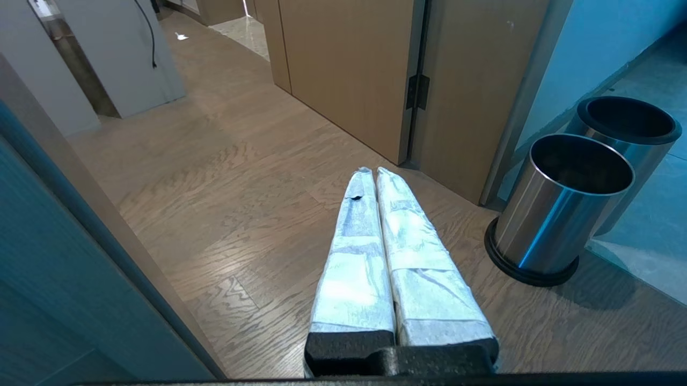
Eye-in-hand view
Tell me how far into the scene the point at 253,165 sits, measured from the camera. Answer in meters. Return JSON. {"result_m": 1.216}
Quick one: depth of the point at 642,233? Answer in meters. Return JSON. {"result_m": 0.959}
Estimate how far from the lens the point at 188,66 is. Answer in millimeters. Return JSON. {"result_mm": 1790}
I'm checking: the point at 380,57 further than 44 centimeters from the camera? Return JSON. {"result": true}
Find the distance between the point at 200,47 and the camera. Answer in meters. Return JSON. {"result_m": 1.960}
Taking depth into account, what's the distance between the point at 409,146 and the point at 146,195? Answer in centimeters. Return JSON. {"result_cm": 86.4}
